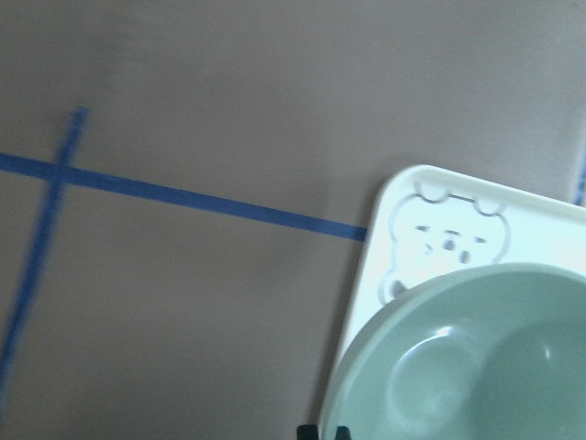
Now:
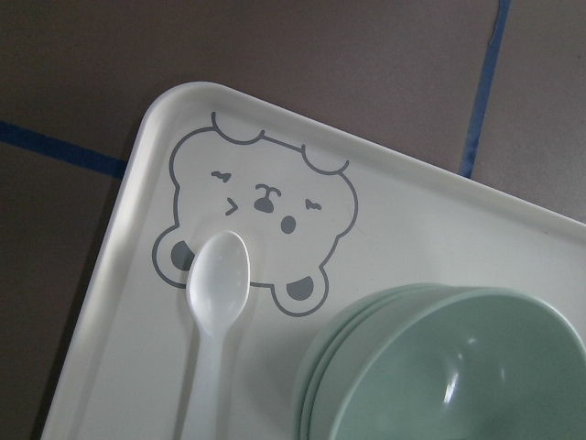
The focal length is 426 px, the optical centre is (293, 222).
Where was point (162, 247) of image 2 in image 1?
[384, 285]
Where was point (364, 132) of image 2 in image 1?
[515, 180]
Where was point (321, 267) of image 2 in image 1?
hidden
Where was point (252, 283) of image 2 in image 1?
hidden
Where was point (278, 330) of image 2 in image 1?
hidden
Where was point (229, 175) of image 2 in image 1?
[427, 227]
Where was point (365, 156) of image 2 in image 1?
[516, 199]
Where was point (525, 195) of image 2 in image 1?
out of view
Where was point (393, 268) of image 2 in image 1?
hidden
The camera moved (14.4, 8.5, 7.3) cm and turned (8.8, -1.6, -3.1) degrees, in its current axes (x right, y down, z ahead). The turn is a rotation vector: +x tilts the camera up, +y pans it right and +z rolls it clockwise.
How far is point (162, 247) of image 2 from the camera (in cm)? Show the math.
In image 1: (384, 285)
Lens distortion: small
With the camera's turn undone = (384, 285) rotated by (-8.8, 1.6, 3.1) degrees = (395, 360)
Disparity in x = 395 - 162 = 233 px
Pixels from centre = 395 - 293 = 102 px
Depth = (focal length × move right - pixels from centre × move ahead) / disparity = (426 × 14.4 - 102 × 7.3) / 233 = (6134.4 - 744.6) / 233 = 5389.8 / 233 = 23.1 cm
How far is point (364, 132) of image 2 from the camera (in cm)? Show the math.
In image 1: (515, 180)
Lens distortion: small
With the camera's turn undone = (515, 180) rotated by (-8.8, 1.6, 3.1) degrees = (530, 258)
Disparity in x = 530 - 364 = 166 px
Pixels from centre = 530 - 293 = 237 px
Depth = (focal length × move right - pixels from centre × move ahead) / disparity = (426 × 14.4 - 237 × 7.3) / 166 = (6134.4 - 1730.1) / 166 = 4404.3 / 166 = 26.5 cm
